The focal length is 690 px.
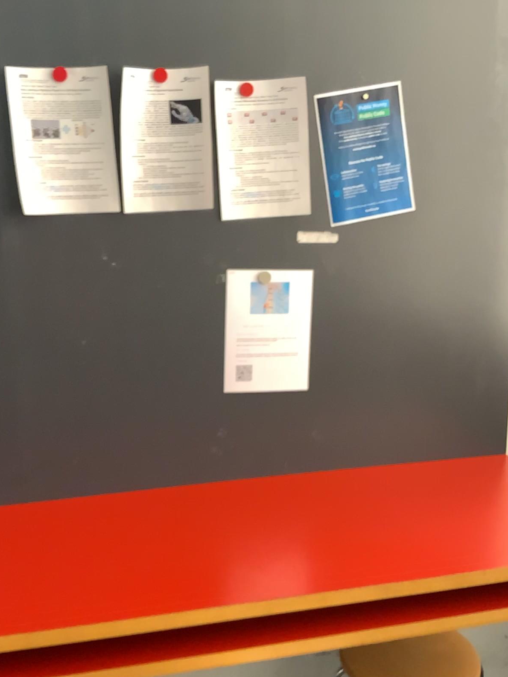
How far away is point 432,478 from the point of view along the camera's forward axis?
5.57ft

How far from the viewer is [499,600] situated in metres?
1.39

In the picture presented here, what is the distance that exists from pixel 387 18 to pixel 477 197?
471 millimetres

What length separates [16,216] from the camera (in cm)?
147

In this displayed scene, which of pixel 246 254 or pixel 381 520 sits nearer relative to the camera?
pixel 381 520

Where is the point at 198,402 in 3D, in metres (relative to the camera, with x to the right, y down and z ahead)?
(-0.13, 0.15, 1.65)

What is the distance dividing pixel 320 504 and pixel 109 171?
88 centimetres

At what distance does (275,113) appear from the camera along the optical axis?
1.53 m

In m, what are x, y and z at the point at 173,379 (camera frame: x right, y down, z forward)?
(-0.19, 0.10, 1.62)

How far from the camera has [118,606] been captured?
121 centimetres

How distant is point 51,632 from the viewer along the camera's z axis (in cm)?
115

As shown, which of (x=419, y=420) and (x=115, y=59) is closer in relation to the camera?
(x=115, y=59)

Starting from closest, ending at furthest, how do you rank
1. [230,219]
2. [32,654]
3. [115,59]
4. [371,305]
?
[32,654] → [115,59] → [230,219] → [371,305]

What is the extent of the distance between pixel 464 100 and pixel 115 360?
1026 millimetres

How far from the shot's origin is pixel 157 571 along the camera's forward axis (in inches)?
51.7

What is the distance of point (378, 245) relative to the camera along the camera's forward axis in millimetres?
1674

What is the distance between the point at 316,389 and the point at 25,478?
2.37 ft

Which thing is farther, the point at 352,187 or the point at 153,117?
the point at 352,187

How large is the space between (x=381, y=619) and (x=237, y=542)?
32cm

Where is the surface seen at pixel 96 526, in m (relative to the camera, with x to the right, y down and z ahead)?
(-0.34, 0.41, 1.48)

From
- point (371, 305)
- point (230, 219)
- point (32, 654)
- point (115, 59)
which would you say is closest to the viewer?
point (32, 654)

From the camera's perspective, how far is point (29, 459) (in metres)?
1.57

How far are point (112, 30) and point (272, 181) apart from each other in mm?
463
